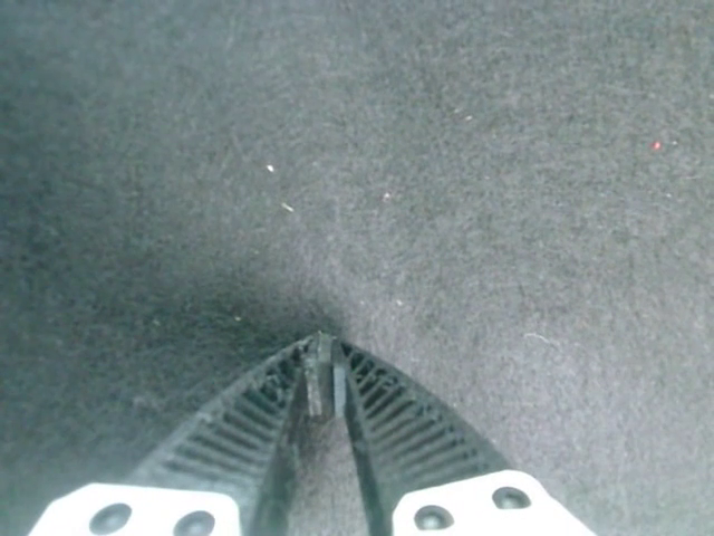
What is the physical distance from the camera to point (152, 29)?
0.119m

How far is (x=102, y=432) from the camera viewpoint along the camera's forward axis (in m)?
0.128

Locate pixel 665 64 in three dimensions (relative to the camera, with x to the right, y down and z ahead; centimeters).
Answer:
(7.9, -4.9, 12.7)

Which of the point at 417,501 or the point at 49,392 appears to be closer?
the point at 417,501

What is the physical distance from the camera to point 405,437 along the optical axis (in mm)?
102

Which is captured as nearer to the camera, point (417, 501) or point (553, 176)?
point (417, 501)

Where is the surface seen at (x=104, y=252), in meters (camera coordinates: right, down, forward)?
(-0.060, -0.002, 0.124)

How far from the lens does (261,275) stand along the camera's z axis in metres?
0.129

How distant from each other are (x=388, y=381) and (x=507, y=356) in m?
0.042

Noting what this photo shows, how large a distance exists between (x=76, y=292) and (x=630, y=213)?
0.147m

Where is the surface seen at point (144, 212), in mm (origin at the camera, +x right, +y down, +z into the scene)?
(-50, -12, 124)

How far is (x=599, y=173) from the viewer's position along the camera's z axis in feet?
0.454

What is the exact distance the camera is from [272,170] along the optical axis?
0.414 ft

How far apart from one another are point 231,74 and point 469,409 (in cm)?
10.7

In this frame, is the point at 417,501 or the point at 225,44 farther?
the point at 225,44

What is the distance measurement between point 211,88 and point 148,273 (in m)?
0.047

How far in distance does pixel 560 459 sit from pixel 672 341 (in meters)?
0.046

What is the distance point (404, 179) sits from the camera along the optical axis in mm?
131

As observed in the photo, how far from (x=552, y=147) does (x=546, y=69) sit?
20 millimetres

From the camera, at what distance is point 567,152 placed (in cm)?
13.7

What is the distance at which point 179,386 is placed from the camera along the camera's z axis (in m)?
0.129
